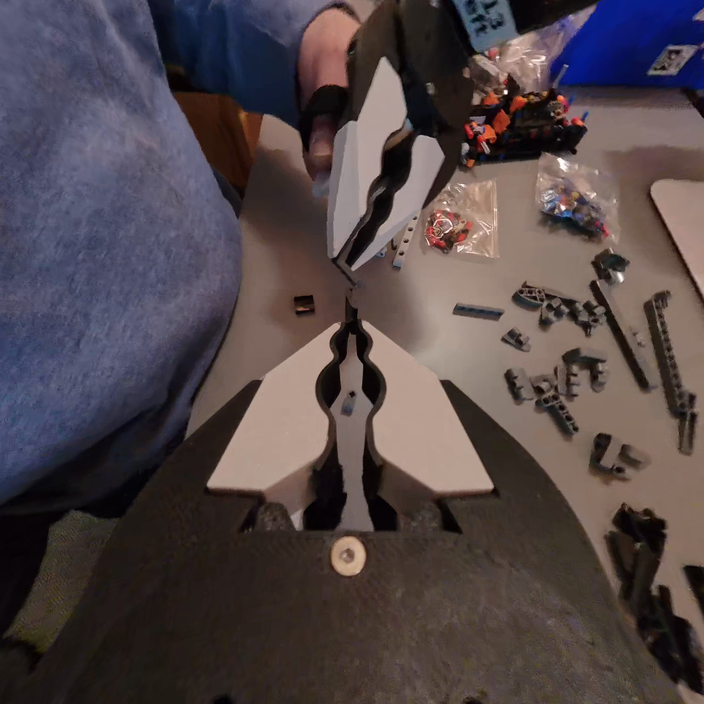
Not the pixel distance, the real one: how far is the spot at column 659, row 521 from the spot at column 635, row 97? Tell me briefly.
Roughly 55.4 centimeters.
Not the pixel distance, the real one: how far is the spot at column 2, row 211 from the spot at column 293, row 284? Tell me briefly.
Roughly 17.1 centimeters.
Not the pixel distance, the real one: how far is the spot at column 614, row 241 from the spot at column 570, row 132? Tell me briefly.
Roughly 14.5 centimeters.
Estimate the distance from the camera to the spot at column 293, row 284. Answer in a sentence.
Its depth is about 26.2 centimeters.
does the spot at column 2, row 211 sit closer to the lens than the spot at column 659, row 521 does
Write 1 for yes and 0 for no.
1
Between the spot at column 635, row 97 and the spot at column 520, row 345, what's closest to the camera? Answer in a sentence.
It's the spot at column 520, row 345.
